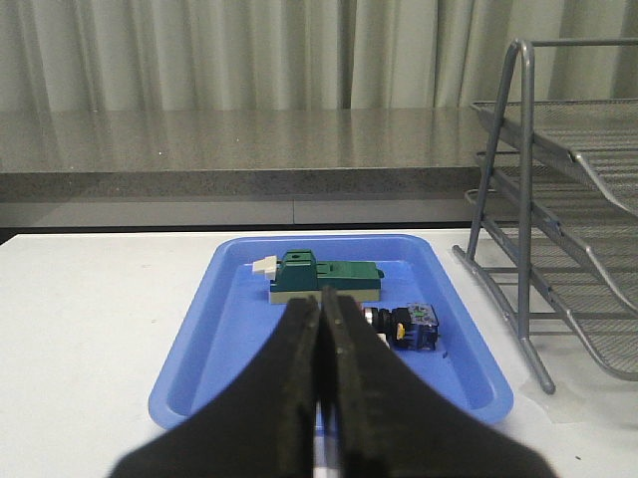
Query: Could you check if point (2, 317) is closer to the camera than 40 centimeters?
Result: no
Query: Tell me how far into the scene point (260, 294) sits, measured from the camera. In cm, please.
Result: 54.6 centimeters
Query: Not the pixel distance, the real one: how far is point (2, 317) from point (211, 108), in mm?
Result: 893 millimeters
